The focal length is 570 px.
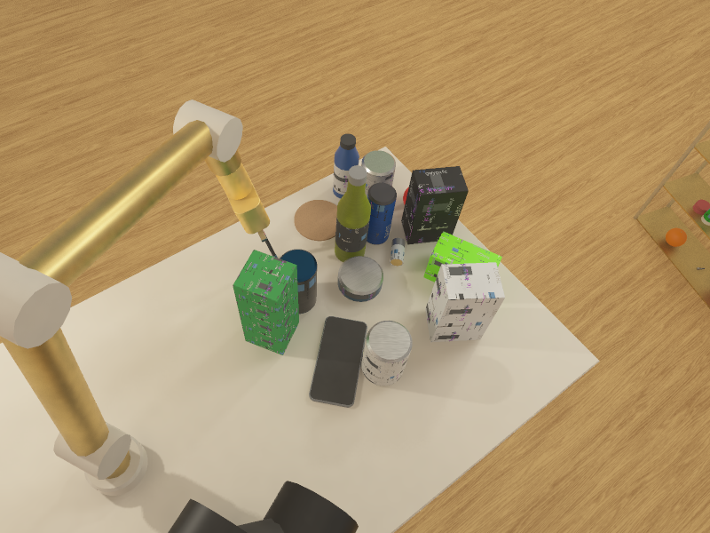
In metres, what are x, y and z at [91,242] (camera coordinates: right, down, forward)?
(-0.266, -0.024, 0.574)

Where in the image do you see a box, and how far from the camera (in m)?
(433,203), 1.036 m

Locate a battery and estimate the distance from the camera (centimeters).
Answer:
(398, 251), 109.7 centimeters

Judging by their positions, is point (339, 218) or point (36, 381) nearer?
point (36, 381)

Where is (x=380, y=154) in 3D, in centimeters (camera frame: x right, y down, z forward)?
(4.9, -21.7, 109.9)

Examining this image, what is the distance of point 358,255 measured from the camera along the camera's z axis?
1.088 meters

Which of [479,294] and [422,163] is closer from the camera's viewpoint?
[479,294]

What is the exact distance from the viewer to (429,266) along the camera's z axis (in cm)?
106.3

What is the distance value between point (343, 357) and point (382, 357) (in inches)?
4.84

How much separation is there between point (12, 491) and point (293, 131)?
6.294 feet

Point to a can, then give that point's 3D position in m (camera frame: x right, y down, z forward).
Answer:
(386, 353), at (0.049, 0.136, 0.892)

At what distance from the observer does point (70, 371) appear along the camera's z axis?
608mm

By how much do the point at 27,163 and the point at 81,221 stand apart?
207.1 centimetres

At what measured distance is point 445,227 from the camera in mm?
1110

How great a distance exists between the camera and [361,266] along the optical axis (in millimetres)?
1063

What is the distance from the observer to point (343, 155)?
109.1 centimetres

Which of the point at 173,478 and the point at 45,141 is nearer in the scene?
the point at 173,478

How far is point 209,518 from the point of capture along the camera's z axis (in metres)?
0.553

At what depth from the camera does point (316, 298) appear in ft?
3.427

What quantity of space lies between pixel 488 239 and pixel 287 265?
1545 millimetres
